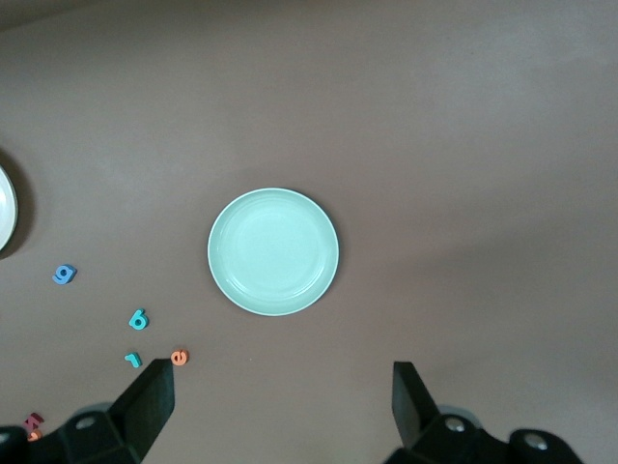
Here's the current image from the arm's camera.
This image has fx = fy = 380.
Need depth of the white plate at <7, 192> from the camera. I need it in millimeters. 556 millimeters, roughly.
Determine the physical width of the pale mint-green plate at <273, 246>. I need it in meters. Looks like 0.198 meters.
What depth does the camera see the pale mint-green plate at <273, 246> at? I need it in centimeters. About 58.5 centimeters from the camera.
